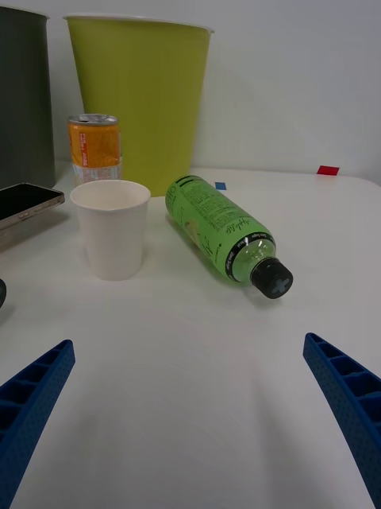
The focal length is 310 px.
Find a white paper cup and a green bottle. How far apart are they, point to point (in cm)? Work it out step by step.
White paper cup: at (113, 223), depth: about 26.6 cm
Green bottle: at (238, 246), depth: about 28.4 cm
Difference in the image plane: about 11.1 cm
Depth difference = 28.4 - 26.6 = 1.8 cm
Straight-line distance = sqrt(difference in the image plane^2 + depth difference^2) = sqrt(11.1^2 + 1.8^2) = 11.2 cm
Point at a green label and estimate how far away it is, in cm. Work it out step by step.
Position in the image: (212, 221)
Edge pixels: (193, 240), (233, 203)
Apparent size = sqrt((233 - 193)^2 + (240 - 203)^2) = 54 px
Actual size: about 6.0 cm
Depth = focal length * actual size / apparent size = 310 * 6.0 / 54 = 34.4 cm
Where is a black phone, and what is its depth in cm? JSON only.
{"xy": [16, 203], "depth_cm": 35.0}
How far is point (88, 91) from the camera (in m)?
0.43
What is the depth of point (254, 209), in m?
0.48
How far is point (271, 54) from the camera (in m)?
0.54
